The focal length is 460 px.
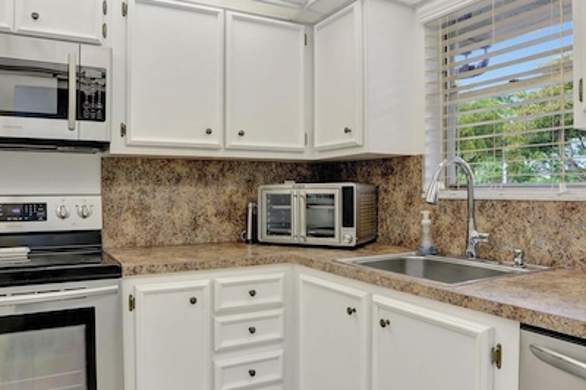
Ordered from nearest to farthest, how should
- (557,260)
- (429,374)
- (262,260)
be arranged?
(429,374) → (557,260) → (262,260)

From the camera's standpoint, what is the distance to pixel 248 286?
6.82 feet

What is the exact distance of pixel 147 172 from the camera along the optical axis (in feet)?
8.10

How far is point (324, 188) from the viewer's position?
94.8 inches

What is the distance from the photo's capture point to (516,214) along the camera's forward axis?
1.95 meters

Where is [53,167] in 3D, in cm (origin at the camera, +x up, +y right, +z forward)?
(13, -117, 223)

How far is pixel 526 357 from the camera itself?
123cm

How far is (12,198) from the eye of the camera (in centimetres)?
208

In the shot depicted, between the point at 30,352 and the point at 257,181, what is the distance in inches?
58.8

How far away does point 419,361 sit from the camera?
1.53 meters

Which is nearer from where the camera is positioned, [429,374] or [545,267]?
[429,374]

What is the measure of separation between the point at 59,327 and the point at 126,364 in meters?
0.32

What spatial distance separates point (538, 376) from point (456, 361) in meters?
0.25

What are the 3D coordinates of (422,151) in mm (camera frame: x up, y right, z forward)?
(221, 658, 2385)

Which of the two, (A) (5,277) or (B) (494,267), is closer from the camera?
(A) (5,277)

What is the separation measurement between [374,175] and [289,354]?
3.65 ft

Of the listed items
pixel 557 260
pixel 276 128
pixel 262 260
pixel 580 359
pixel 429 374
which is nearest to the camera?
pixel 580 359

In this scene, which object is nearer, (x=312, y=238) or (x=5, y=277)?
(x=5, y=277)

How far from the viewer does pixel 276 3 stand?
2.36 meters

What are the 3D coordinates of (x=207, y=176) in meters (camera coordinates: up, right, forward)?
(0.11, -0.49, 2.64)

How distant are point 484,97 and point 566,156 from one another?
1.56ft

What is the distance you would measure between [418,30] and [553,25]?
68 cm

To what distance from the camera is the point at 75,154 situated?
2.27 metres
